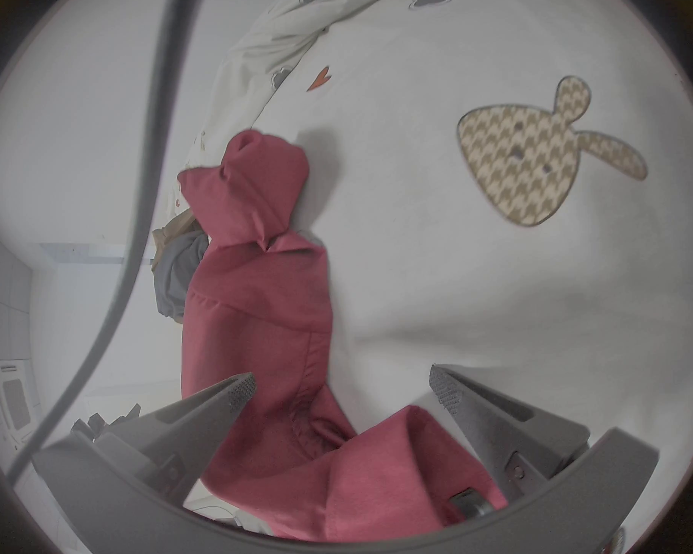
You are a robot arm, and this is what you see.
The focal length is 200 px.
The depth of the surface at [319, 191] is 5.6 inches.
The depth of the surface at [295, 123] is 6.9 inches.
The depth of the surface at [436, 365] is 3.2 inches.
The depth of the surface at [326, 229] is 5.3 inches.
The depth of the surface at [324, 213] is 5.4 inches.
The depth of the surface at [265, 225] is 5.0 inches.
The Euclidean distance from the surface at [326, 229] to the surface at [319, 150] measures 2.7 inches.
